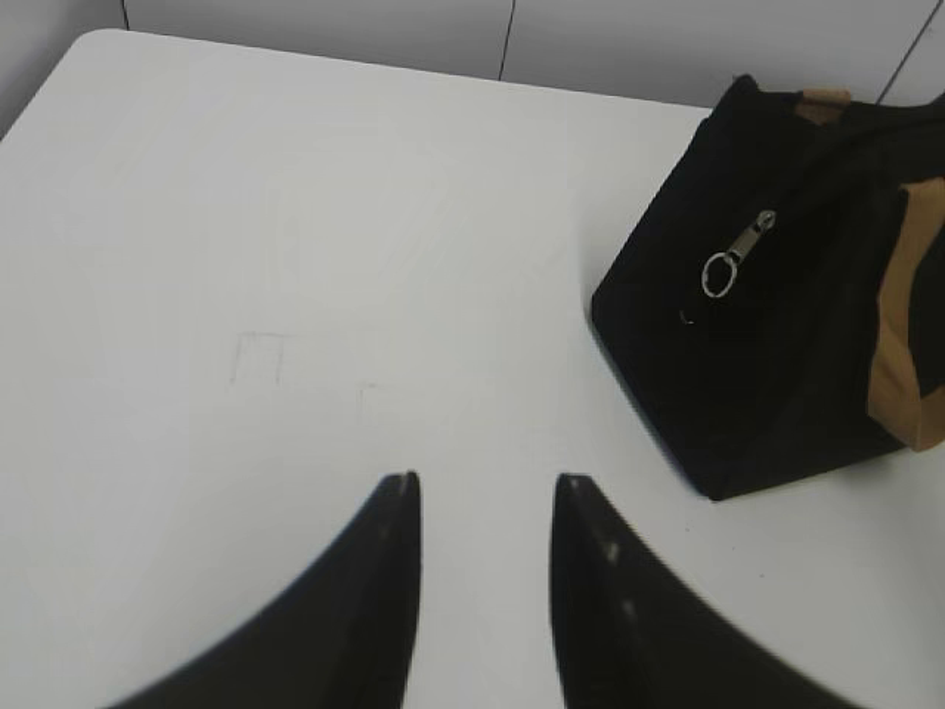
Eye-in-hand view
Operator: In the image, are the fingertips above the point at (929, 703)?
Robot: yes
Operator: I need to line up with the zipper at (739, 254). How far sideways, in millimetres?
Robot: right by 131mm
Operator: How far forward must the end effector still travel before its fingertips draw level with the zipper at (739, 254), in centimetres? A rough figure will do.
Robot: 26cm
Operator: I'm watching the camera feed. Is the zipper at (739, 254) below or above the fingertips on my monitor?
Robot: above
